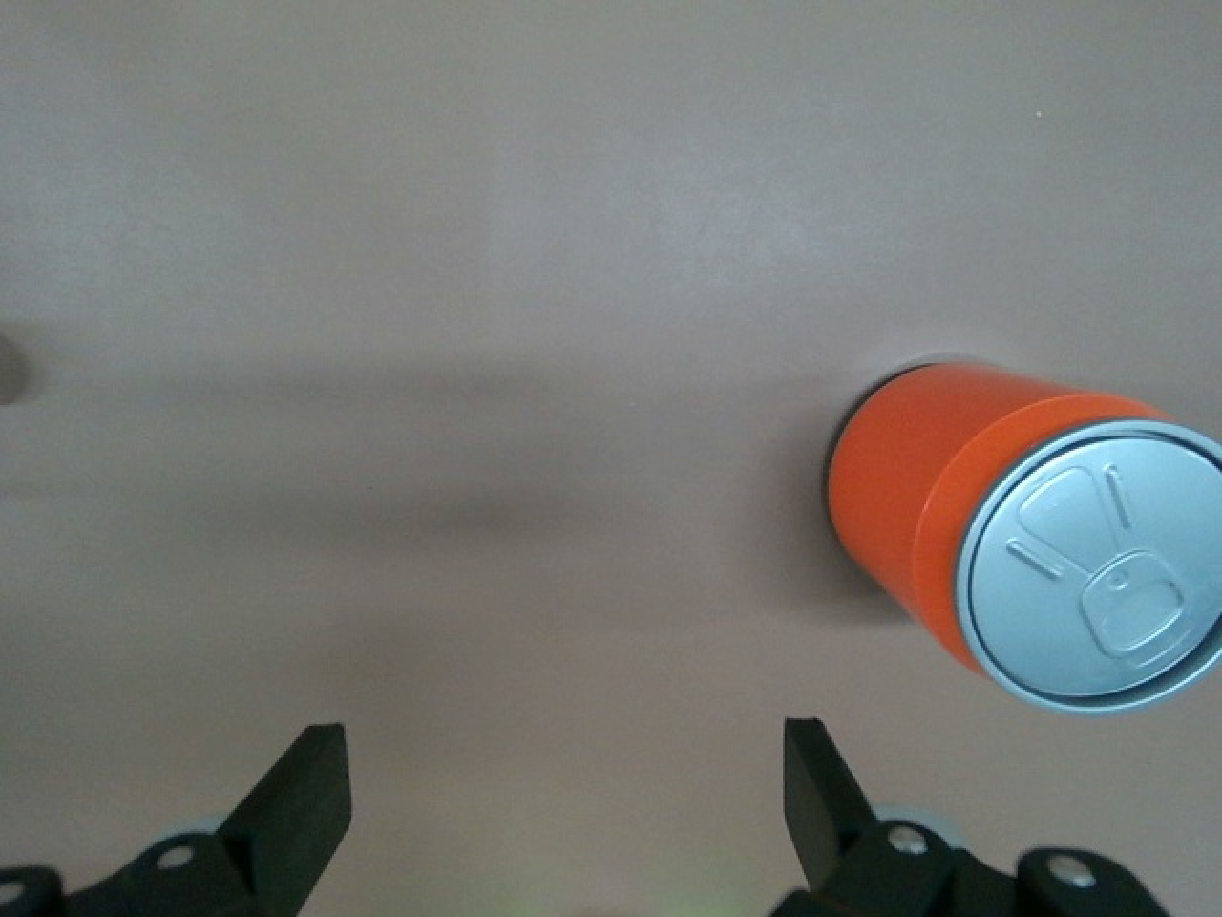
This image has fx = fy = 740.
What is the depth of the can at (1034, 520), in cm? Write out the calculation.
Actual size ≈ 16.7 cm
Opposite edges: (997, 681), (1065, 387)
Apparent size = √((1065 - 997)² + (681 - 387)²) = 302 px
Distance from the camera = focal length · actual size / apparent size = 740 · 16.7 / 302 = 40.9 cm
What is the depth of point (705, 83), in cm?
51.4
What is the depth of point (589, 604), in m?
0.602
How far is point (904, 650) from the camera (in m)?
0.617
